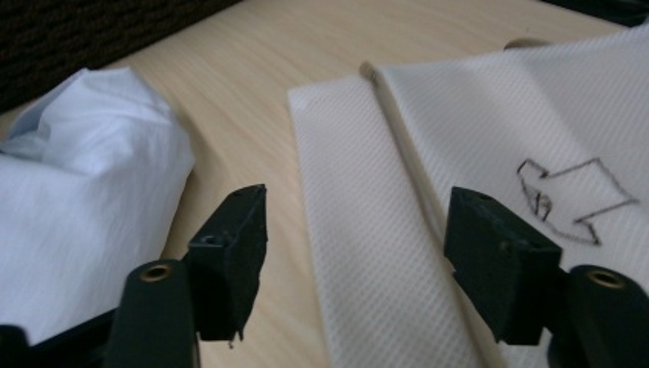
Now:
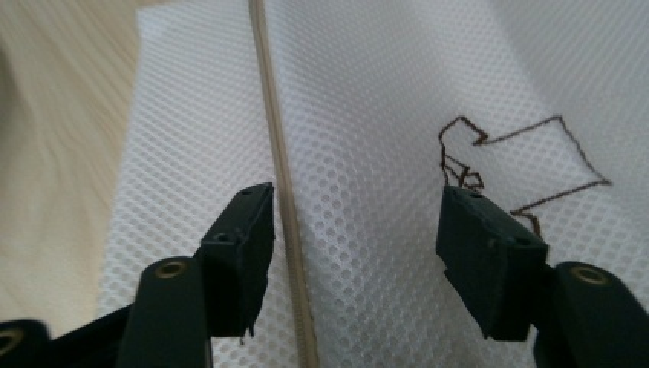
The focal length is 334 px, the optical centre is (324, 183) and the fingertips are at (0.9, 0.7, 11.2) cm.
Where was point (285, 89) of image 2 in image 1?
[411, 143]
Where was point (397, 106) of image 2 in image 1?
[484, 153]
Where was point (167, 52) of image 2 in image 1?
[314, 118]
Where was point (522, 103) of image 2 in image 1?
[570, 150]
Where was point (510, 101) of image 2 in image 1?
[561, 149]
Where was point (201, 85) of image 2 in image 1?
[344, 140]
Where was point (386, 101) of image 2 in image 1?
[477, 150]
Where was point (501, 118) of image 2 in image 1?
[556, 160]
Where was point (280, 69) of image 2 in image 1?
[405, 129]
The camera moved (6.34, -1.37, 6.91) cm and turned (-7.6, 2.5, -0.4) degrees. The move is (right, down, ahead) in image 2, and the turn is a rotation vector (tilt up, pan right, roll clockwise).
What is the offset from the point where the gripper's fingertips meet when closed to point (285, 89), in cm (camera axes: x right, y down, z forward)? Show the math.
Same point in image 1: (411, 143)
Lens distortion: small
Without the rotation = (411, 143) rotated by (7.6, -2.5, 0.4) degrees = (398, 98)
Shift in x = 398 - 285 = 113 px
Pixels from centre = 398 - 324 = 74 px
Depth = (focal length × move right - pixels from centre × move ahead) / shift = (334 × 6.34 - 74 × 6.91) / 113 = (2117.56 - 511.34) / 113 = 1606.22 / 113 = 14.2 cm
Right of the camera = (x - centre x) × depth / focal length = (285 - 324) × 14.2 / 334 = -1.7 cm
Down from the camera = (y - centre y) × depth / focal length = (89 - 183) × 14.2 / 334 = -4.0 cm
Offset = (right, down, depth) - fingertips = (-1.7, -4.0, 14.2) - (0.9, 0.7, 11.2) = (-2.6, -4.7, 3.0) cm
Would the fingertips close on that exact spot? no
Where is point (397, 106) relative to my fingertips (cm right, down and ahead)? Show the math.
Same point in image 1: (484, 153)
Lens distortion: small
Without the rotation = (484, 153) rotated by (7.6, -2.5, 0.4) degrees = (470, 110)
Shift in x = 470 - 397 = 73 px
Pixels from centre = 470 - 324 = 146 px
Depth = (focal length × move right - pixels from centre × move ahead) / shift = (334 × 6.34 - 146 × 6.91) / 73 = (2117.56 - 1008.86) / 73 = 1108.7 / 73 = 15.2 cm
Right of the camera = (x - centre x) × depth / focal length = (397 - 324) × 15.2 / 334 = 3.3 cm
Down from the camera = (y - centre y) × depth / focal length = (106 - 183) × 15.2 / 334 = -3.5 cm
Offset = (right, down, depth) - fingertips = (3.3, -3.5, 15.2) - (0.9, 0.7, 11.2) = (2.4, -4.2, 4.0) cm
Would the fingertips close on that exact spot? no
